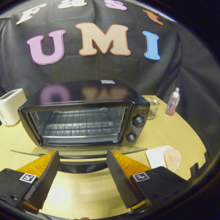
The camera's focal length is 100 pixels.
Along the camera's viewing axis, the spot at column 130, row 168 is 9.0 centimeters out.
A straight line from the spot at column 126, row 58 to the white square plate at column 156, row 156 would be 67.3 centimeters long.
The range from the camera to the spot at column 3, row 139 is 24.3 centimeters.
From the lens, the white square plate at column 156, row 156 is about 29.9 centimeters away.
